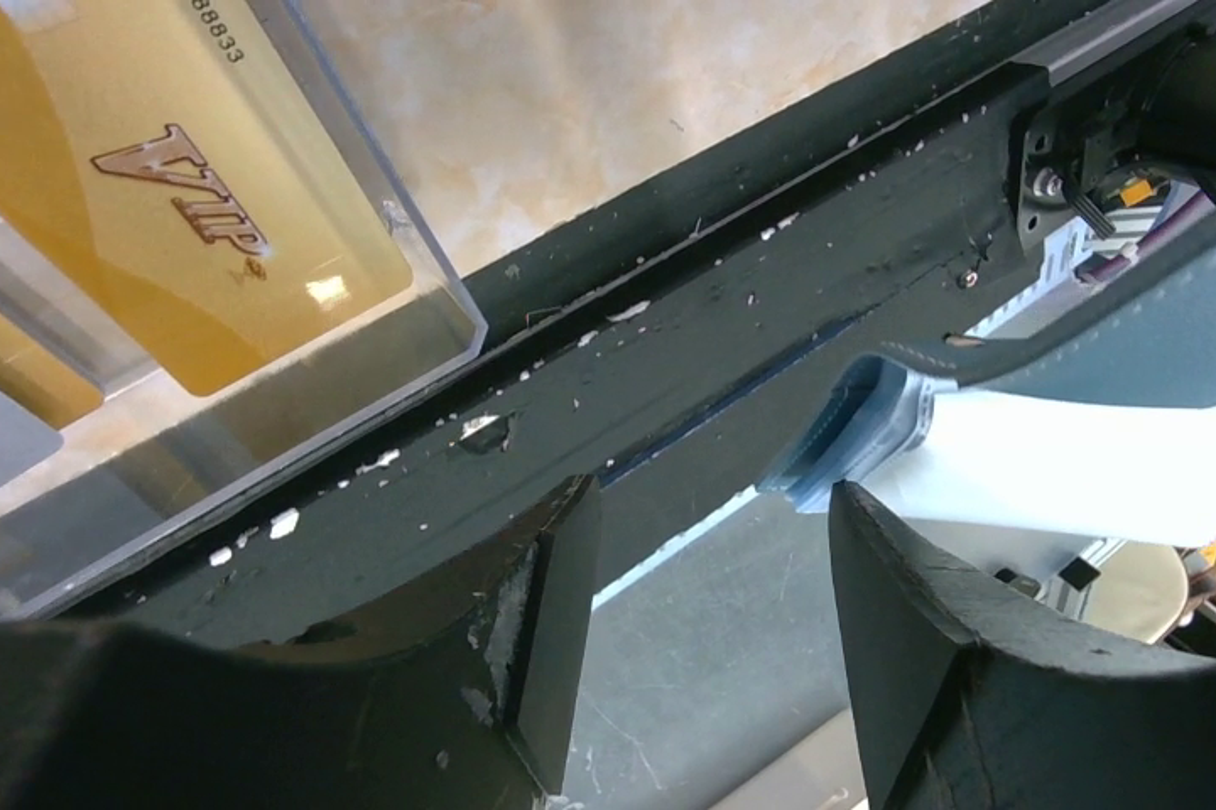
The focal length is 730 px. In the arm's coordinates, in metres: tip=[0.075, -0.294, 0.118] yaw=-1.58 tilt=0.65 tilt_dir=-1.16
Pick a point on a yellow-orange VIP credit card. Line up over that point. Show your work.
Yellow-orange VIP credit card: at (168, 176)
Where the gripper would land: (487, 278)
Gap right in the picture ≈ -0.070 m
Gap up in the picture ≈ 0.058 m
Picture right, in the arm's axes = (cos(yaw), sin(yaw)) = (cos(-1.58), sin(-1.58)) = (-0.009, -1.000)
Picture up, in the arm's axes = (-sin(yaw), cos(yaw)) = (1.000, -0.009)
Move = gap right × picture right + gap up × picture up = -0.070 × (-0.009, -1.000) + 0.058 × (1.000, -0.009) = (0.059, 0.069) m
Goal = tip + move = (0.075, -0.294) + (0.059, 0.069) = (0.134, -0.225) m
Distance to move = √(0.059² + 0.069²) = 0.091 m
Lined up already (within 0.02 m)? 0.091 ≥ 0.02, so no
